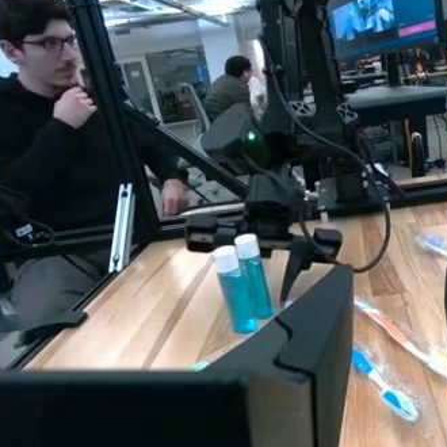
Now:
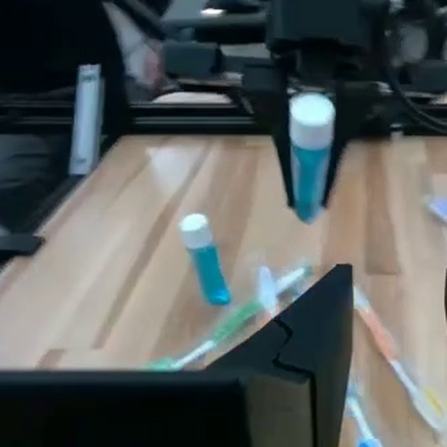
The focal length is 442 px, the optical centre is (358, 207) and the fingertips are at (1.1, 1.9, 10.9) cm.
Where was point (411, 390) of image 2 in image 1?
[423, 359]
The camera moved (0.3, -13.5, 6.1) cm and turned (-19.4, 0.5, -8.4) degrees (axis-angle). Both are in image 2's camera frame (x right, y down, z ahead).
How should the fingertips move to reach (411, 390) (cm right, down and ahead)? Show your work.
Match in image 1: (423, 359)
Lens distortion: small
Without the rotation = (423, 359) rotated by (19.4, -0.5, 8.4) degrees = (405, 211)
Parallax in y = 211 - 390 = -179 px
Pixels from centre = 211 - 207 = 4 px
Depth = (focal length * move down - pixels from centre * move ahead) / parallax = (442 * (-13.5) - 4 * 6.1) / (-179) = (-5967 - 24.4) / (-179) = -5991.4 / (-179) = 33.5 cm
Right of the camera = (x - centre x) * depth / focal length = (411 - 358) * 33.5 / 442 = 4.0 cm
Down from the camera = (y - centre y) * depth / focal length = (390 - 207) * 33.5 / 442 = 13.9 cm
From the fingertips = (right, down, depth) - fingertips = (4.0, 13.9, 33.5) - (1.1, 1.9, 10.9) = (2.9, 12.0, 22.6) cm
If I closed now, would that point be between the fingertips? no
